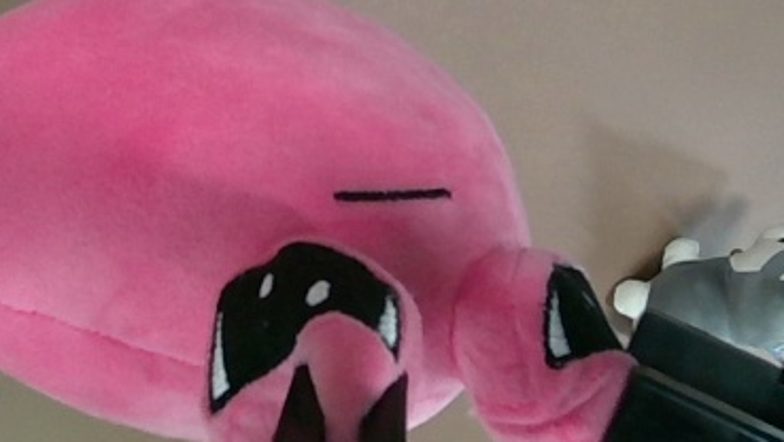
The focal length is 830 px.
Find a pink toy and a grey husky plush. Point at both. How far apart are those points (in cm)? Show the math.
Pink toy: at (177, 185), depth ≈ 20.1 cm
Grey husky plush: at (768, 298), depth ≈ 74.8 cm
Difference in the image plane ≈ 41.3 cm
Depth difference = 74.8 − 20.1 = 54.7 cm
Total distance = √(difference in the image plane² + depth difference²) = √(41.3² + 54.7²) = 68.5 cm
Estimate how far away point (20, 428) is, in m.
0.578
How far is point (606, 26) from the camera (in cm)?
67.4
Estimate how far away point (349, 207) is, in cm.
20.8
